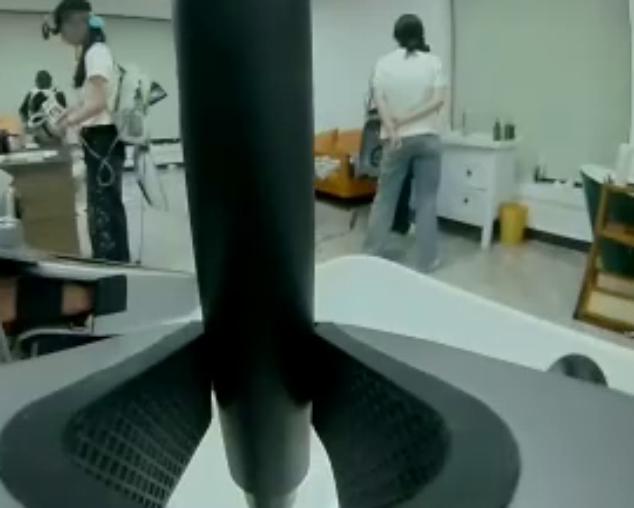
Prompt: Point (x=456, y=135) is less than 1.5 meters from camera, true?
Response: nope

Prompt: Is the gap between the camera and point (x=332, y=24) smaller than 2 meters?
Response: nope

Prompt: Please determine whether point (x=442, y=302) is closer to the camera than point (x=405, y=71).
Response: yep

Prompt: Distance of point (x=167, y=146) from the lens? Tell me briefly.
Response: About 5.00 meters.

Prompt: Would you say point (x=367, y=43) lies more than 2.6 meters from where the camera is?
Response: yep

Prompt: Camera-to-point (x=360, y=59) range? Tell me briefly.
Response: Looks like 3.49 meters.

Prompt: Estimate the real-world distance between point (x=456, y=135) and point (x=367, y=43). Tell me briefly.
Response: My estimate is 1.61 meters.

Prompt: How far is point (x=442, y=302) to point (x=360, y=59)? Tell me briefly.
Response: About 3.47 meters, straight-line.

